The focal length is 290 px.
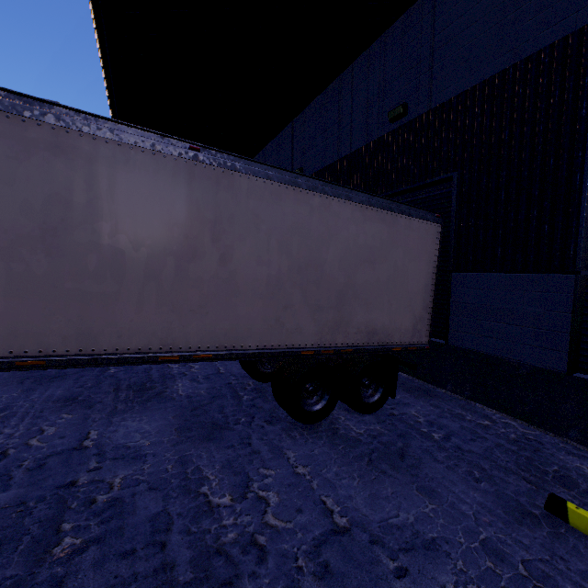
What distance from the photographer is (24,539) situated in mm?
2629

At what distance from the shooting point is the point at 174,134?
8914mm

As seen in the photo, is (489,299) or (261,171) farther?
(489,299)

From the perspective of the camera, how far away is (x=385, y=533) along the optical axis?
295cm

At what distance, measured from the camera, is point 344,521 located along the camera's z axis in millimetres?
3062

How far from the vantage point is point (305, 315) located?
474cm

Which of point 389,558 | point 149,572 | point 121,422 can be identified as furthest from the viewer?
point 121,422

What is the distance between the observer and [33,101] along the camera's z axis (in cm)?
306

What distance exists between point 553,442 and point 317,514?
180 inches

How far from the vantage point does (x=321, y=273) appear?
4812 mm

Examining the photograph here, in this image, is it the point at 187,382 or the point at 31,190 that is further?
the point at 187,382

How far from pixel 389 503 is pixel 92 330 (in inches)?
156

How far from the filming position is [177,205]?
3736 mm

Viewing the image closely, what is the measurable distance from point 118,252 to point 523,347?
628cm

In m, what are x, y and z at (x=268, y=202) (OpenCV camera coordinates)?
(-0.37, -1.34, 4.30)

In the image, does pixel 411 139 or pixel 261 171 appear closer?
pixel 261 171

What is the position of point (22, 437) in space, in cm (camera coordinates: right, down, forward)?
(-382, 202, 413)

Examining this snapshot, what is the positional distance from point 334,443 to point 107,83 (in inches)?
300

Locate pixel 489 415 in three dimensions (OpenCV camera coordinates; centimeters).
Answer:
(391, 244, 589)

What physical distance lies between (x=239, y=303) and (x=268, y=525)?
2.58 m

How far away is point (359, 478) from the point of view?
12.3 feet

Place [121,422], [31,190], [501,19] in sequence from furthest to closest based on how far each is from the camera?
[501,19], [121,422], [31,190]

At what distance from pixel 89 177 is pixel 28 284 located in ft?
4.34
